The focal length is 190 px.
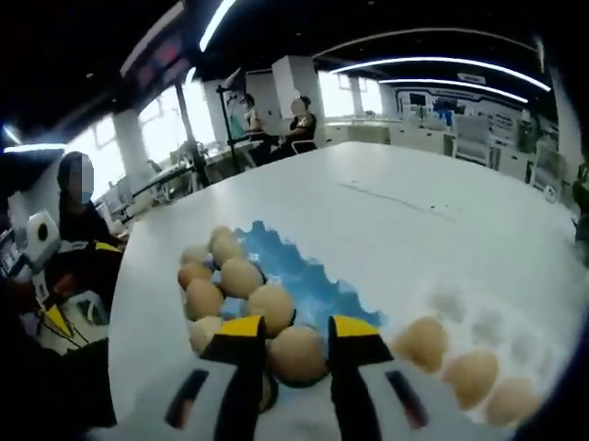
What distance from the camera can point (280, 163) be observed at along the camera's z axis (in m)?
0.784

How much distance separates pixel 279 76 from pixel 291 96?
26.51 inches

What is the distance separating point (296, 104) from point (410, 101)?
4036mm

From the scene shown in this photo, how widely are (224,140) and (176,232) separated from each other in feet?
14.553

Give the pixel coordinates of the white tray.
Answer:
[488, 322]

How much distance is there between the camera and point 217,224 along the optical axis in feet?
1.309

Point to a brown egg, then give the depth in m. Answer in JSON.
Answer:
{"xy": [296, 356], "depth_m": 0.093}

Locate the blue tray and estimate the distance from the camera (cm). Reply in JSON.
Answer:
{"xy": [308, 276], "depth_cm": 19.3}

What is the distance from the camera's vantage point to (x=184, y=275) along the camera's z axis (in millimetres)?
189

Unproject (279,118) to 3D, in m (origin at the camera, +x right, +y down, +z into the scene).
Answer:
(-0.471, -2.878, 4.501)

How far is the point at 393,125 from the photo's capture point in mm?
2173

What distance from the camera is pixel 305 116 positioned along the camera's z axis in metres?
2.061

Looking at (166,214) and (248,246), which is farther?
(166,214)

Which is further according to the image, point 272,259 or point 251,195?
point 251,195

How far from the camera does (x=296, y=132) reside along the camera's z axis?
2050 mm

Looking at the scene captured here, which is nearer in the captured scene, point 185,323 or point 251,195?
point 185,323

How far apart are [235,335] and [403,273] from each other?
0.201 m

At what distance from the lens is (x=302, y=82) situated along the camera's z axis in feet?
11.389

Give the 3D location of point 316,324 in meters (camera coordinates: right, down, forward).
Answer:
(0.015, 0.077, 0.137)

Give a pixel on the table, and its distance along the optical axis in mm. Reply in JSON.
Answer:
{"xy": [359, 184], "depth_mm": 460}

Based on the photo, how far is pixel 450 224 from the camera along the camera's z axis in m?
0.258
